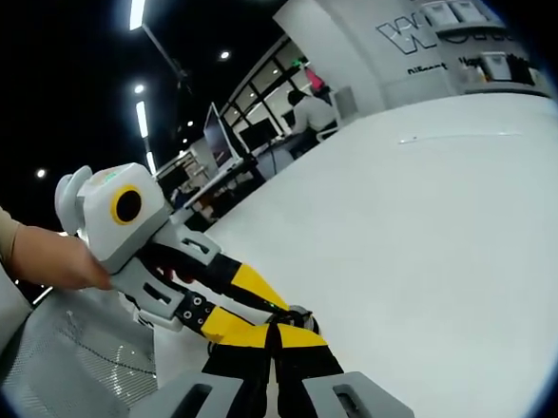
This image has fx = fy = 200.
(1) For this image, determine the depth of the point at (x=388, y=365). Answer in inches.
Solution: 3 inches.
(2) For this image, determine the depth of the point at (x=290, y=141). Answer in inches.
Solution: 78 inches.
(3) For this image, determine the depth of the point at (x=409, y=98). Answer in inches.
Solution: 31 inches.
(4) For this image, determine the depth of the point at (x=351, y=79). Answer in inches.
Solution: 66 inches.
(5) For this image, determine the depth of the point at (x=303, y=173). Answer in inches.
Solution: 21 inches.
